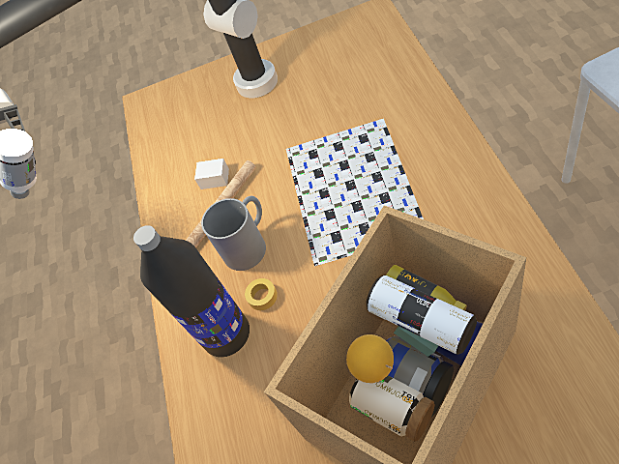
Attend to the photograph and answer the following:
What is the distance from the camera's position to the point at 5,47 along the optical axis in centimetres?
311.6

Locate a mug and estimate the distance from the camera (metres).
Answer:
(240,244), 1.017 metres

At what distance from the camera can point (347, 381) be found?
0.92m

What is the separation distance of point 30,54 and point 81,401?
1.99m

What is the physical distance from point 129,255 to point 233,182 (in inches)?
43.37

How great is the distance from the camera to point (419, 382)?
80.3 centimetres

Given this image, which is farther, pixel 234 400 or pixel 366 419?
pixel 234 400

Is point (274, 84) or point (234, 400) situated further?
point (274, 84)

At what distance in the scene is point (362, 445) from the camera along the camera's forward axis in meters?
0.65

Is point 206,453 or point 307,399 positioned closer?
point 307,399

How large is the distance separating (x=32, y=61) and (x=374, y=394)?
113.19 inches

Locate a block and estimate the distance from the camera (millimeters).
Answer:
(212, 174), 1183 millimeters

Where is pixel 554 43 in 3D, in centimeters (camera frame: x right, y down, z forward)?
(93.0, -71.8, 224.2)

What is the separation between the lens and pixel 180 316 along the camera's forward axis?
0.87 m

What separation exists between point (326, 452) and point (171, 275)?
0.35 meters

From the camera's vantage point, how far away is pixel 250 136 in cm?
126.9

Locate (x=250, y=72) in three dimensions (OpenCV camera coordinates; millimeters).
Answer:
(-131, -349, 1296)

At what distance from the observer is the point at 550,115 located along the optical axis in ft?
6.74

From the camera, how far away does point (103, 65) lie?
2.83 metres
